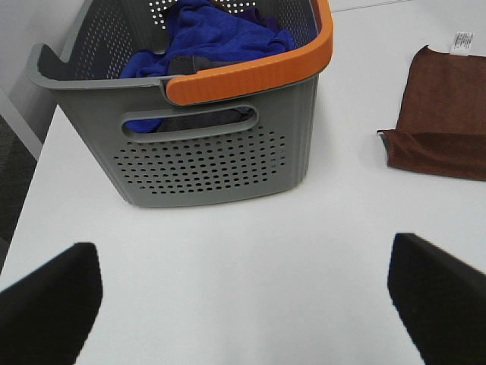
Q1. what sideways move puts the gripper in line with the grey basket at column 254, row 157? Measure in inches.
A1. Right: 0.6 inches

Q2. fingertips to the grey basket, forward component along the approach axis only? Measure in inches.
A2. Approximately 10.0 inches

